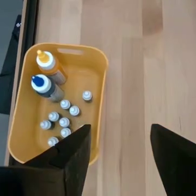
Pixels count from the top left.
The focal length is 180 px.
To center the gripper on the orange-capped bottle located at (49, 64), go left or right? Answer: Left.
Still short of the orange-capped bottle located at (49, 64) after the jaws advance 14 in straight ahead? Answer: No.
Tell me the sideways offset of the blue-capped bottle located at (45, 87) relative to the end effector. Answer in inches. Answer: Left 4.1 in.
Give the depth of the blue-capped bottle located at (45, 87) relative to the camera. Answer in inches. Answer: 10.8 in.
